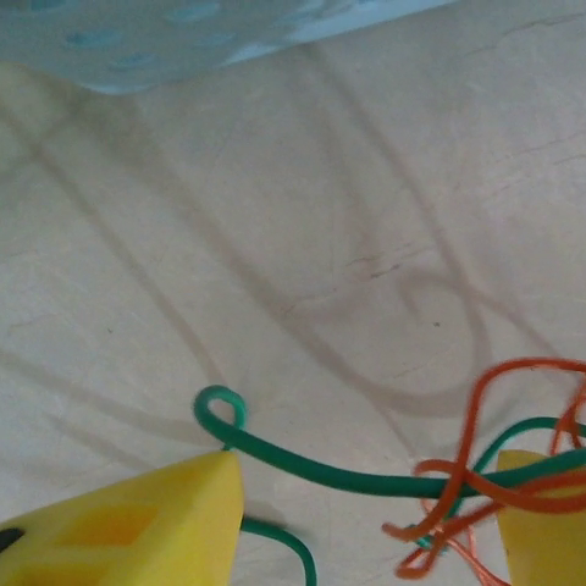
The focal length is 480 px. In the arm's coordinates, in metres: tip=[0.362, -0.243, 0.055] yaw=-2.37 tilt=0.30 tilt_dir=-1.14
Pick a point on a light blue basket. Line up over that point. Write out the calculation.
Light blue basket: pixel (109, 45)
Going straight down, the gripper lands at: (353, 405)
Offset right in the picture ≈ -0.039 m
Offset up in the picture ≈ 0.074 m
Picture right, in the arm's axes = (cos(yaw), sin(yaw)) = (cos(-2.37), sin(-2.37)) = (-0.717, -0.697)
Picture up, in the arm's axes = (-sin(yaw), cos(yaw)) = (0.697, -0.717)
Move = offset right × picture right + offset up × picture up = -0.039 × (-0.717, -0.697) + 0.074 × (0.697, -0.717) = (0.080, -0.026) m
New position = tip + move = (0.362, -0.243) + (0.080, -0.026) = (0.442, -0.269) m
Distance to move = √(0.080² + (-0.026)²) = 0.084 m
Lined up already (within 0.02 m)? 0.084 ≥ 0.02, so no
